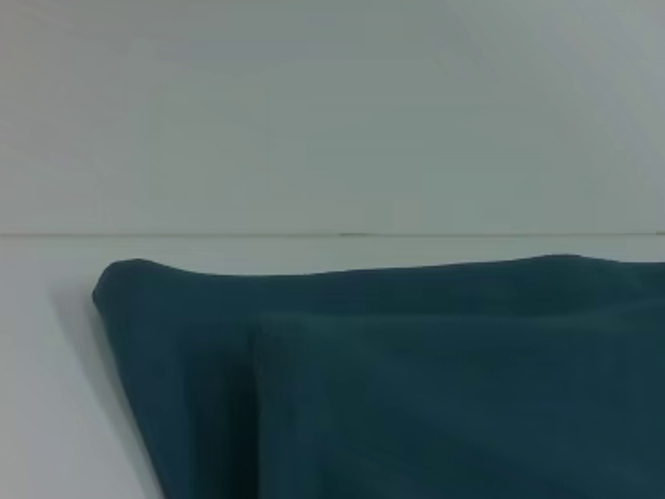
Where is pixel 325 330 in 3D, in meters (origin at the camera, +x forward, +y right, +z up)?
(0.338, -0.002, -0.025)

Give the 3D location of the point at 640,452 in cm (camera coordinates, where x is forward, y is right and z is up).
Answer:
(33.8, 9.3, -6.2)

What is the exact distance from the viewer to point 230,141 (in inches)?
17.06

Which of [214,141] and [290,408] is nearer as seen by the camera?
[290,408]

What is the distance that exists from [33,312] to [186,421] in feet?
0.20

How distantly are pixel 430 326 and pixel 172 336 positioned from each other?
3.56 inches

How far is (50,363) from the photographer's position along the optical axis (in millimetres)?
305

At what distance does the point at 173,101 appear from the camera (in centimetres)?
44.9

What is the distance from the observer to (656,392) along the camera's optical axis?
1.204ft

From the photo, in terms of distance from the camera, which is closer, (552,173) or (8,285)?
(8,285)

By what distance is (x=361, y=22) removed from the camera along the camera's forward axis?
0.57 meters

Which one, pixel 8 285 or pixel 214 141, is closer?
pixel 8 285

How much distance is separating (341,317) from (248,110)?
5.45 inches

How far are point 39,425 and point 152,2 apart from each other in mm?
289

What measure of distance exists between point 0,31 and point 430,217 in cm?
19.4

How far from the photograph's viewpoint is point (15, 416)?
0.28 meters

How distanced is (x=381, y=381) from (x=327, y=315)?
0.03m

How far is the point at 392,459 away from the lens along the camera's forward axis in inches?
11.80

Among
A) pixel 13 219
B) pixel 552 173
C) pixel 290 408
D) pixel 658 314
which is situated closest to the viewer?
pixel 290 408

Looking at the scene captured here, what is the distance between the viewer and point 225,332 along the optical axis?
0.33 meters

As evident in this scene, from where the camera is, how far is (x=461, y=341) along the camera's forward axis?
1.182 ft

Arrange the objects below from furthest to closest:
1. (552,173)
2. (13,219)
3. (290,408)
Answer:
(552,173) > (13,219) > (290,408)

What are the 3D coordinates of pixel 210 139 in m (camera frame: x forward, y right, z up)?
(0.431, -0.047, 0.043)
